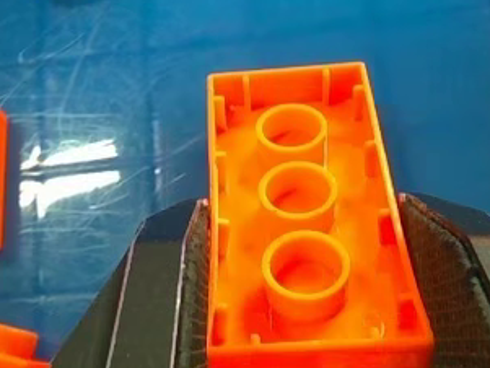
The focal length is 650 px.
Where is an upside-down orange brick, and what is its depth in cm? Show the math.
Location: (310, 223)
Endpoints: (210, 227), (400, 219)
Apparent size = sqrt((400 - 210)^2 + (227 - 219)^2) = 190 px
Real size ≈ 2.9 cm
Depth = focal length * real size / apparent size = 650 * 2.9 / 190 = 9.9 cm
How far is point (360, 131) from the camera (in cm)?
11.5
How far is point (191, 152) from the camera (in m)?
0.138
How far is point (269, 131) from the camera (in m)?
0.115
